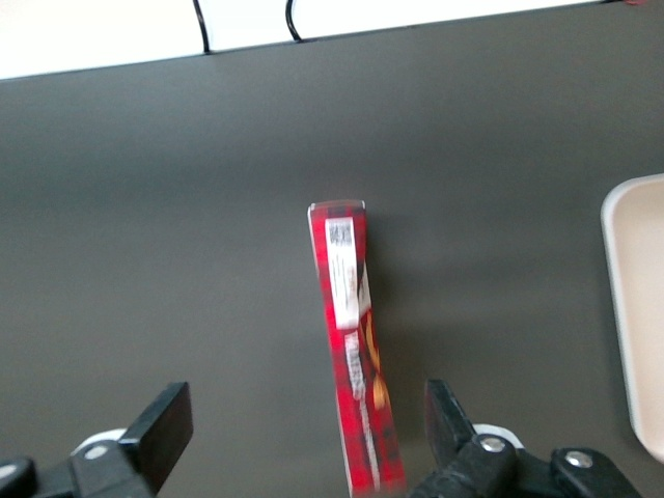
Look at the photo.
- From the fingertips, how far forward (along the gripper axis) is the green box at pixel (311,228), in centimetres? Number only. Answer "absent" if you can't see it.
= absent
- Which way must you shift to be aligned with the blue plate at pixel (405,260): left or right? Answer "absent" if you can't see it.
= absent
- Does the tray at pixel (635,311) lie closer than 18 centimeters to the tips of the claw? (Y/N)
Answer "absent" if you can't see it.
= N
- Do you have the box in sight? (Y/N)
= Y
